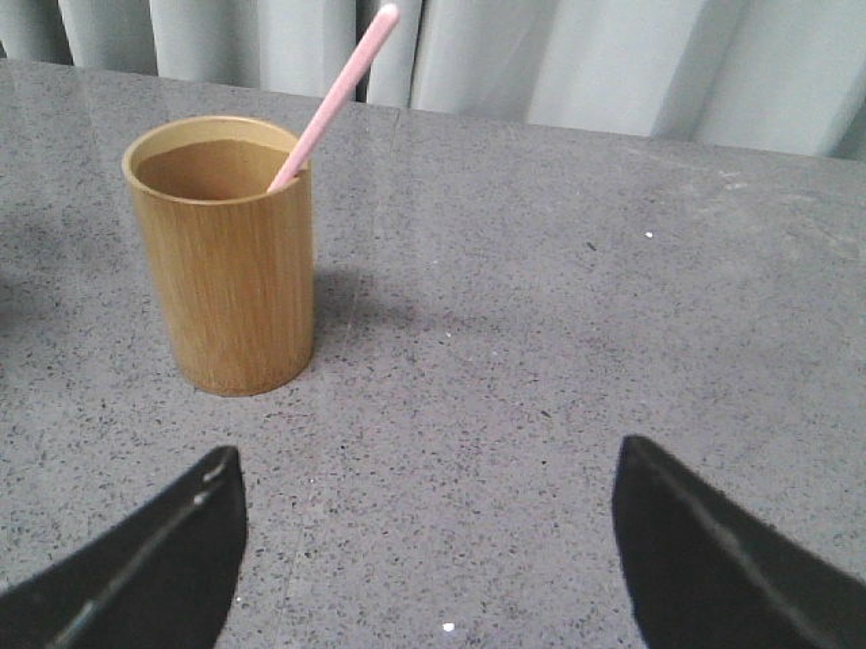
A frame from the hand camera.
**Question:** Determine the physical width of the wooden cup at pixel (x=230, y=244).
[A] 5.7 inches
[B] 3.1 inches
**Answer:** B

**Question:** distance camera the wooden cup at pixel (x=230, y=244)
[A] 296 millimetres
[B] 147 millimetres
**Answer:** A

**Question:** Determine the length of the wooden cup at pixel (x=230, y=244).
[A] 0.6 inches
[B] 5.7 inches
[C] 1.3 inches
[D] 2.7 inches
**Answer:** B

